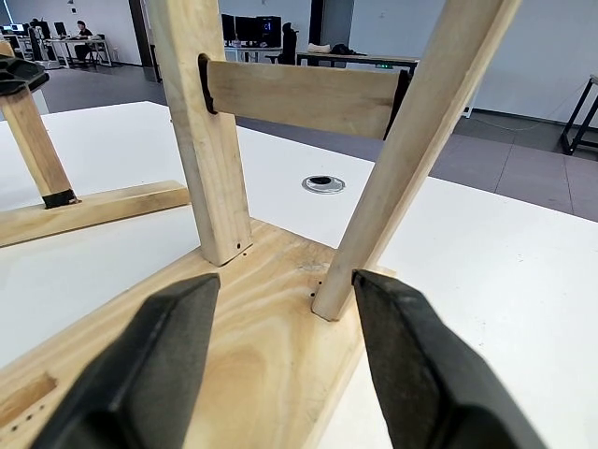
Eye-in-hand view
What's the depth to pixel <22, 147>? Measure in millimeters. Use a full sentence.

Pixel <22, 147> is at a depth of 255 millimetres.

In this image, which is closer: pixel <274, 431> or pixel <140, 201>? Use a full sentence.

In the comparison between pixel <274, 431> and pixel <140, 201>, the closer to the camera is pixel <274, 431>.

I'm trying to figure out how much farther back pixel <22, 122> is than pixel <334, 318>. Any idea? Measure in millimeters. Use a full sentence.

Along the optical axis, pixel <22, 122> lies beyond pixel <334, 318> by 71 millimetres.

Work out how far pixel <36, 295> is from the camera's viewpoint. Measure in millimeters. Use a full sentence.

In this image, the depth of pixel <36, 295> is roughly 213 millimetres.

I want to know how far pixel <149, 253> is from the camera. Measure in millimeters. Use a full sentence.

From where the picture was taken, pixel <149, 253> is about 252 millimetres away.

